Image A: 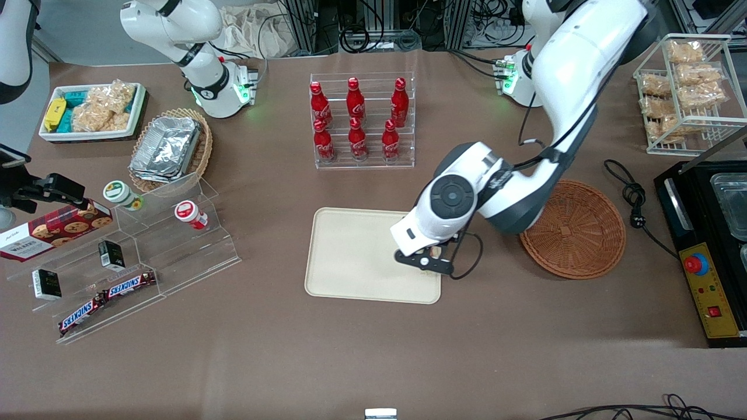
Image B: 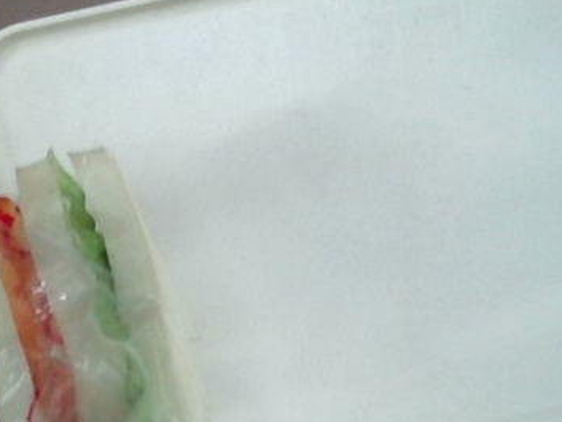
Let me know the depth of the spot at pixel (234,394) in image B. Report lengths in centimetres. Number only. 31.7
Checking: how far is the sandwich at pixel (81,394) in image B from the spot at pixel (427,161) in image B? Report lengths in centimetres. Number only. 22.8
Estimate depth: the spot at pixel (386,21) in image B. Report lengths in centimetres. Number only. 29.9
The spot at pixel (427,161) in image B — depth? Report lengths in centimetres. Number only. 31.4
